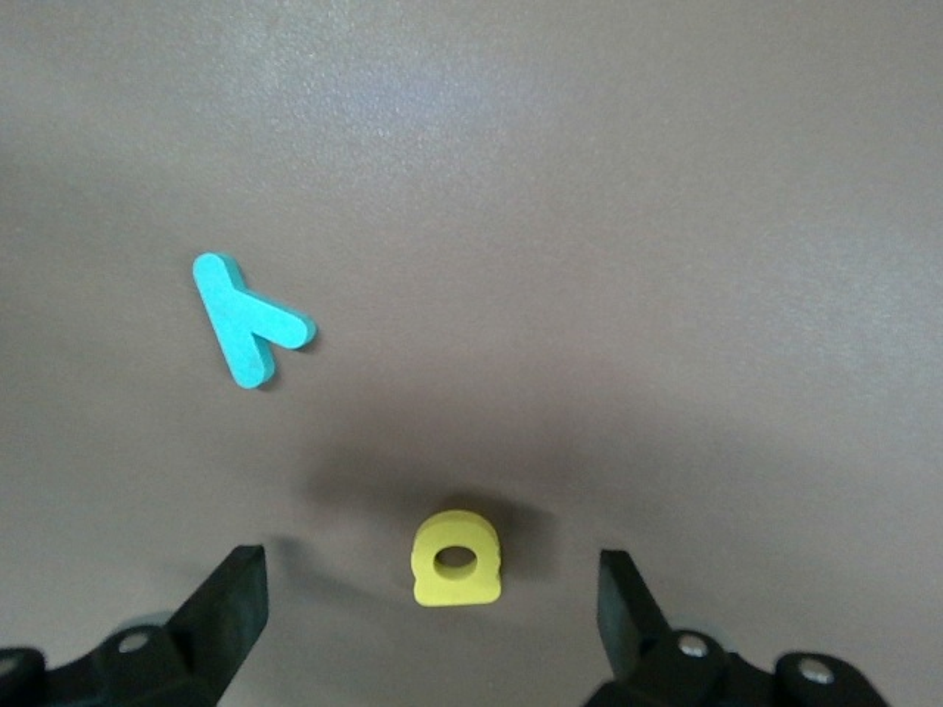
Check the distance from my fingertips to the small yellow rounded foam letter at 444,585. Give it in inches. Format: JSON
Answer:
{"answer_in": 0.3}
